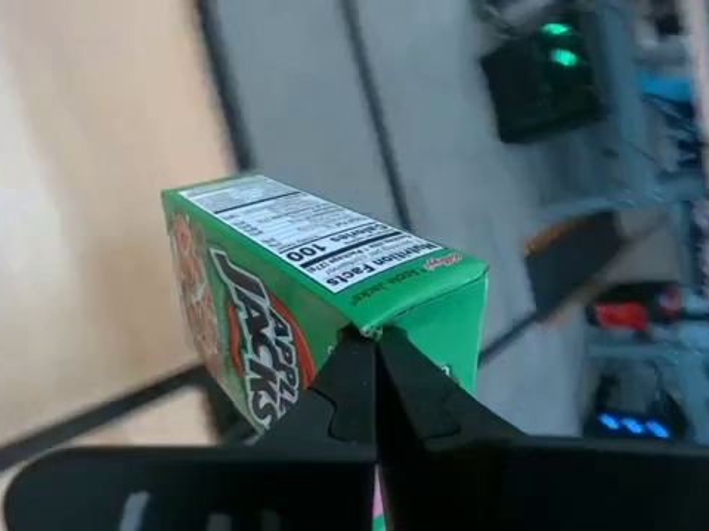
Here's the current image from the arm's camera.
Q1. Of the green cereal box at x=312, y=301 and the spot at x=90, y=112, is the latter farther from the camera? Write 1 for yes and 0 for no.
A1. 1

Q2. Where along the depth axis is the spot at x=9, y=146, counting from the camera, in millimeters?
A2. Depth: 212 millimeters.

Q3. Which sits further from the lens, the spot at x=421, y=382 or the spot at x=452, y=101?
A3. The spot at x=452, y=101.

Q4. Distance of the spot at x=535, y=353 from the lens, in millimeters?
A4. Approximately 2546 millimeters.

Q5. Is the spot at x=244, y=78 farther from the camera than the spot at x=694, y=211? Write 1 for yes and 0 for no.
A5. 0

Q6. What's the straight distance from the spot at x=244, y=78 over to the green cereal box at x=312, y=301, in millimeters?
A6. 1527 millimeters or so.

